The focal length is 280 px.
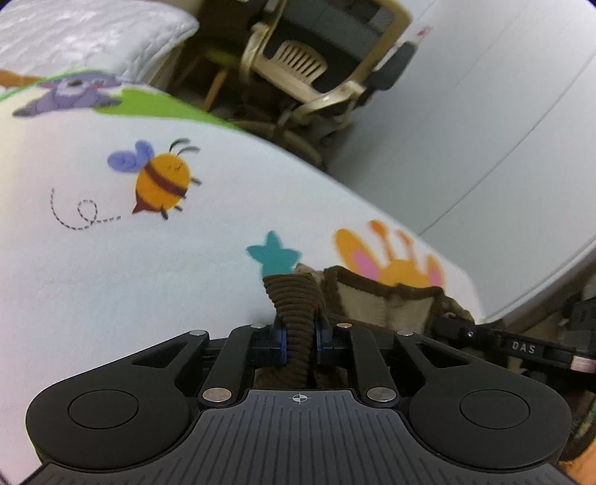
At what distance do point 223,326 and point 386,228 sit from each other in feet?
0.721

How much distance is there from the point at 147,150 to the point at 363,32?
106.1cm

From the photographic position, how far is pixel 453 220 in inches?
32.03

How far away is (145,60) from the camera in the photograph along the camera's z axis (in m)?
0.364

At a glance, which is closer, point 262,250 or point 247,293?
point 247,293

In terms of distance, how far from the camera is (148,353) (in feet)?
0.249

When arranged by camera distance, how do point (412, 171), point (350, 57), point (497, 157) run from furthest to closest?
point (412, 171), point (350, 57), point (497, 157)

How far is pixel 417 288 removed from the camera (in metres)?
0.270

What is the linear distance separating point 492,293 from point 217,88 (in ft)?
4.670

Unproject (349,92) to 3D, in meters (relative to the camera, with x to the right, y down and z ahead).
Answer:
(0.169, -0.522, 0.834)

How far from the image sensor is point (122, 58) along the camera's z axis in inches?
11.50

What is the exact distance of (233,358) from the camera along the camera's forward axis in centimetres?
7.8

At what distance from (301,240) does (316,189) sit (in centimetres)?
7.3

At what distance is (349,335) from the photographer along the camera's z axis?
0.319 feet

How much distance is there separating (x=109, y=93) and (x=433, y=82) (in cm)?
117.1

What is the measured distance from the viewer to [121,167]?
0.161 meters

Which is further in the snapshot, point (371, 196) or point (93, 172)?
point (371, 196)

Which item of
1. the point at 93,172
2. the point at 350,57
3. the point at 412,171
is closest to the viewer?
the point at 93,172

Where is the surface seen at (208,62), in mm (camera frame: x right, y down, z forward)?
(-457, -932, 1132)

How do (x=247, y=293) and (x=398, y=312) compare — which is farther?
(x=398, y=312)

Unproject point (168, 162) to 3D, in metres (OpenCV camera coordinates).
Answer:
(-0.098, -0.064, 0.186)

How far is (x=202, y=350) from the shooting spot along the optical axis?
8.6 cm

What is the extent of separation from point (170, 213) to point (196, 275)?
0.046 meters
